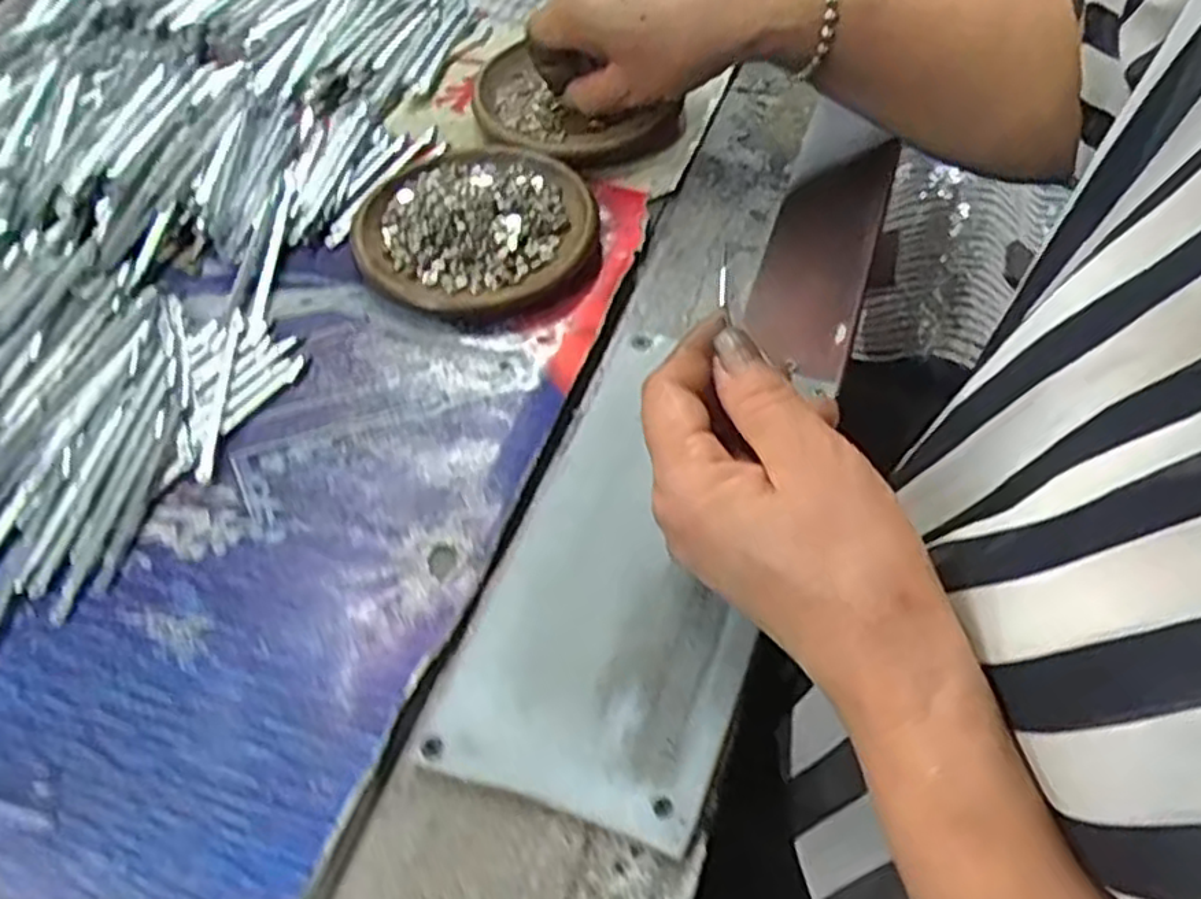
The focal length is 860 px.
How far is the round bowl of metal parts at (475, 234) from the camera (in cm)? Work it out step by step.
Endpoints: (350, 234), (599, 234)
Real span: about 12.1 cm
Span in the image = 599 - 350 = 249 px
Depth = focal length * real span / span in the image = 860 * 12.1 / 249 = 41.8 cm
